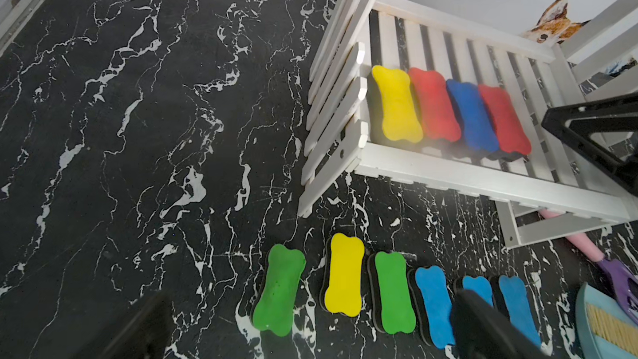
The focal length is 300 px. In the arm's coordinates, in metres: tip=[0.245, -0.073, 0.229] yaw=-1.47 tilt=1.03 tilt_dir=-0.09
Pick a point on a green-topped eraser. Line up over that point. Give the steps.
Green-topped eraser: pixel (273, 311)
Spot straight below the gripper: (244, 318)
Gap right in the picture: about 0.024 m
Gap up in the picture: about 0.005 m
Picture right, in the arm's axes = (cos(yaw), sin(yaw)) = (cos(-1.47), sin(-1.47)) = (0.101, -0.995)
Picture up, in the arm's axes = (-sin(yaw), cos(yaw)) = (0.995, 0.101)
Move = gap right * picture right + gap up * picture up = 0.024 * (0.101, -0.995) + 0.005 * (0.995, 0.101) = (0.007, -0.023) m
Target = tip + move = (0.245, -0.073) + (0.007, -0.023) = (0.252, -0.096) m
Length of the move = sqrt(0.007^2 + (-0.023)^2) = 0.024 m
Lined up to begin with (within 0.02 m)? 0.024 >= 0.02, so no
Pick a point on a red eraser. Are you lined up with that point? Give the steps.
Red eraser: pixel (439, 120)
Spot straight below the gripper: (244, 318)
Gap right in the picture: about 0.132 m
Gap up in the picture: about 0.133 m
Picture right, in the arm's axes = (cos(yaw), sin(yaw)) = (cos(-1.47), sin(-1.47)) = (0.101, -0.995)
Picture up, in the arm's axes = (-sin(yaw), cos(yaw)) = (0.995, 0.101)
Move = gap right * picture right + gap up * picture up = 0.132 * (0.101, -0.995) + 0.133 * (0.995, 0.101) = (0.146, -0.118) m
Target = tip + move = (0.245, -0.073) + (0.146, -0.118) = (0.391, -0.191) m
Length of the move = sqrt(0.146^2 + (-0.118)^2) = 0.188 m
Lined up (within 0.02 m)? 0.188 >= 0.02, so no
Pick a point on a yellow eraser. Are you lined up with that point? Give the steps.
Yellow eraser: pixel (400, 124)
Spot straight below the gripper: (244, 318)
Gap right in the picture: about 0.094 m
Gap up in the picture: about 0.124 m
Picture right, in the arm's axes = (cos(yaw), sin(yaw)) = (cos(-1.47), sin(-1.47)) = (0.101, -0.995)
Picture up, in the arm's axes = (-sin(yaw), cos(yaw)) = (0.995, 0.101)
Move = gap right * picture right + gap up * picture up = 0.094 * (0.101, -0.995) + 0.124 * (0.995, 0.101) = (0.133, -0.081) m
Target = tip + move = (0.245, -0.073) + (0.133, -0.081) = (0.378, -0.154) m
Length of the move = sqrt(0.133^2 + (-0.081)^2) = 0.156 m
Lined up (within 0.02 m)? 0.156 >= 0.02, so no
